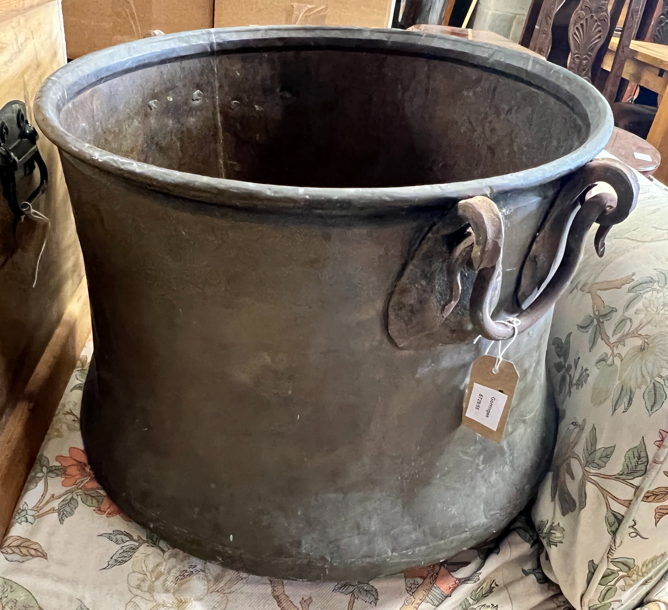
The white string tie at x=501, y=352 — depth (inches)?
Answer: About 35.5 in from the camera.
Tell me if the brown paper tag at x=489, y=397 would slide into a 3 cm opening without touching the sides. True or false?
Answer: false
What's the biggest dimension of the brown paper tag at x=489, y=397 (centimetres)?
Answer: close to 7.7 cm
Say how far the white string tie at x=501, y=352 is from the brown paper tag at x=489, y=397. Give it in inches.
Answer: 1.8 in or so.
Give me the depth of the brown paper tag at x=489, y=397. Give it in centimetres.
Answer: 90.7 cm, roughly.
